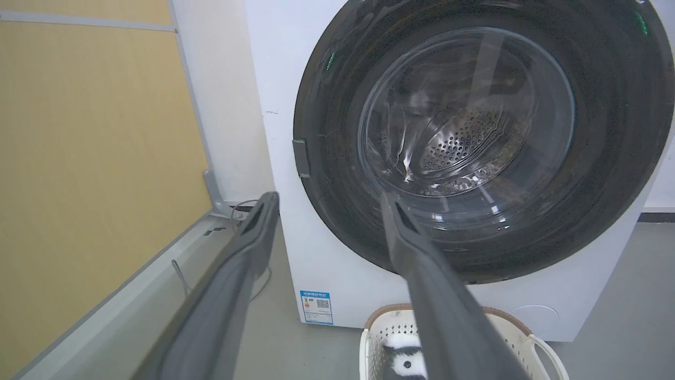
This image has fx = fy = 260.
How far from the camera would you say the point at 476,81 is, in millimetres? 375
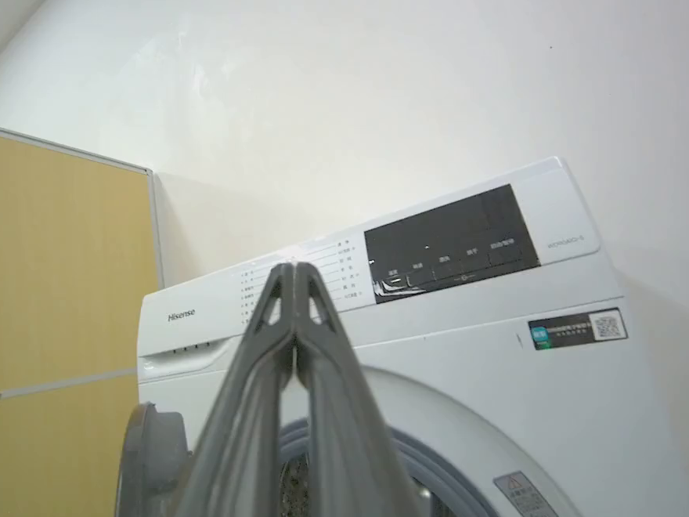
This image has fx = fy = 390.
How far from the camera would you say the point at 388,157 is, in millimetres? 950
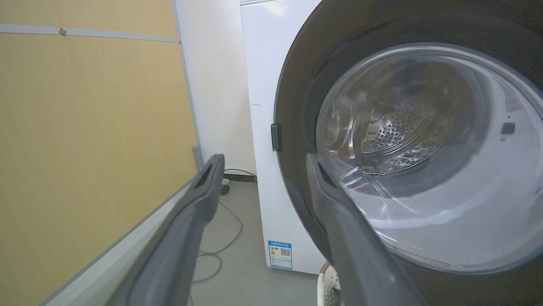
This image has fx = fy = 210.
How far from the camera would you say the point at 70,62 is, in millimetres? 573
